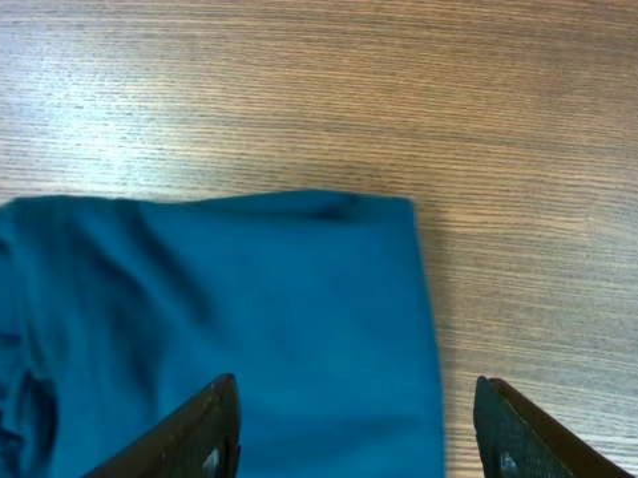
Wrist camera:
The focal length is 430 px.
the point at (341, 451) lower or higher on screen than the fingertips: Lower.
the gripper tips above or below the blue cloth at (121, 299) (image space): Below.
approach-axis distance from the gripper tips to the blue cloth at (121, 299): 13.5 cm.
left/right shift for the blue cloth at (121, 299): Left 14.1 cm.
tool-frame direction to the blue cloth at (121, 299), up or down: Down.
